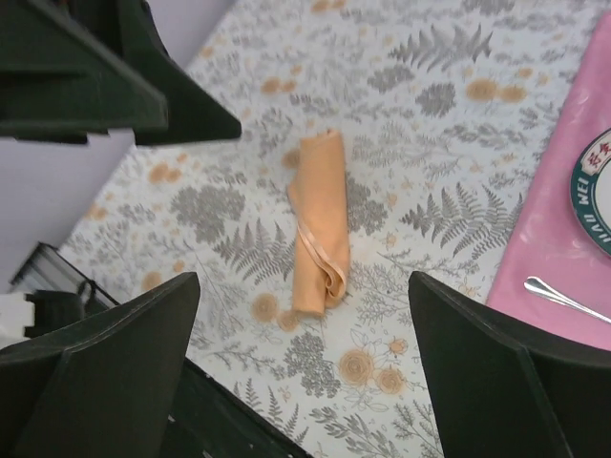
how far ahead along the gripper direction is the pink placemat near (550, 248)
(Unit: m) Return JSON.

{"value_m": 0.167}

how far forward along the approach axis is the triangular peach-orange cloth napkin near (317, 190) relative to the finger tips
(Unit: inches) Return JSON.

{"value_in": 11.6}

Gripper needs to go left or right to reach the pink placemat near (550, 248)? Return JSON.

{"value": "right"}

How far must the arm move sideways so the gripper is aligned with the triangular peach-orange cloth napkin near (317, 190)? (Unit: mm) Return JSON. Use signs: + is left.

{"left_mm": -16}

